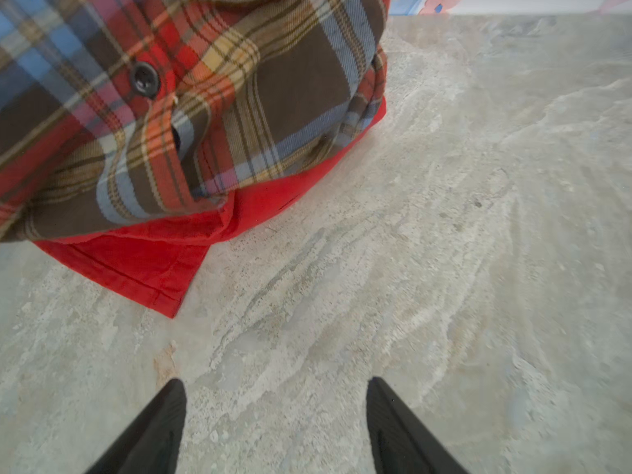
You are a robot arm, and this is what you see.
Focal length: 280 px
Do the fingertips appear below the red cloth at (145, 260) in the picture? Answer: Yes.
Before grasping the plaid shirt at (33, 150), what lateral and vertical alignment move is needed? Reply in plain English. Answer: Getting the TCP in line with the plaid shirt at (33, 150) takes 0.095 meters to the left and 0.066 meters up.
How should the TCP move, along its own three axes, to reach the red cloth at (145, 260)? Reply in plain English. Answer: The fingertips will meet the red cloth at (145, 260) after a gripper-frame move of 0.109 meters to the left, 0.035 meters down and 0.137 meters forward.
